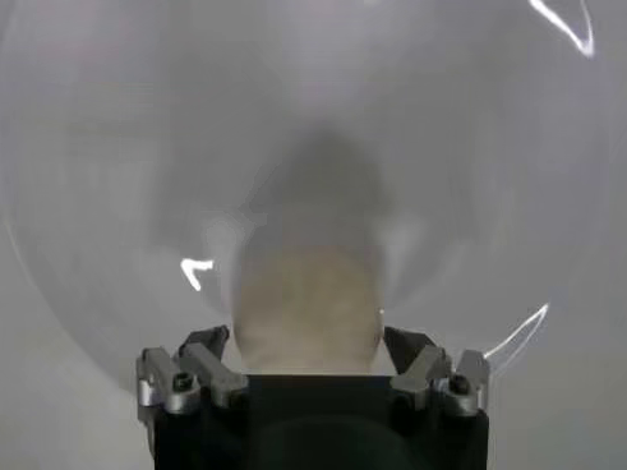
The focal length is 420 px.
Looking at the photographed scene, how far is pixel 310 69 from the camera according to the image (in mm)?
231

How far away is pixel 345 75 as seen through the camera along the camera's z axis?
23.4cm

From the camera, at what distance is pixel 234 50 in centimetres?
22.4

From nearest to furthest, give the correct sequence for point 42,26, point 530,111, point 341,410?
point 341,410 < point 42,26 < point 530,111

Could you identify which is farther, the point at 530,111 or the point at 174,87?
the point at 530,111

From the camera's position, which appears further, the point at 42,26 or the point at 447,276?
the point at 447,276

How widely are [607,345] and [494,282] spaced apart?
9.0 cm

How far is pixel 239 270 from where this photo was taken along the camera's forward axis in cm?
24.2

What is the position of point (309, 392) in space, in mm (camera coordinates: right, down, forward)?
(-2, 58, 152)

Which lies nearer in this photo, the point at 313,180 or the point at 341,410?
the point at 341,410

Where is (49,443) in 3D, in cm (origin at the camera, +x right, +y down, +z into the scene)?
(-16.2, 12.8, 24.3)

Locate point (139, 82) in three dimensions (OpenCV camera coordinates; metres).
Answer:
(-0.093, -0.082, 0.218)

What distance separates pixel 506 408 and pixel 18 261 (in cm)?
31.4

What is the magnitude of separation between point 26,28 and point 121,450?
0.241m

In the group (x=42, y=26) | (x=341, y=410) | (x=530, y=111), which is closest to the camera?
(x=341, y=410)

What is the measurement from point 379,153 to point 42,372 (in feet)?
0.779

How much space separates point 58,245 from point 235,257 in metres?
0.096

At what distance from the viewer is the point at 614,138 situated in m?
0.261

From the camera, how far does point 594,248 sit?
0.269m

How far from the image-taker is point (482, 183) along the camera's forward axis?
0.251 meters

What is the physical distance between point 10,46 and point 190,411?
7.68 inches

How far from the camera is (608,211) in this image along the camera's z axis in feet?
0.876

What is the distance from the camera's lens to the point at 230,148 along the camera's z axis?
0.232 meters
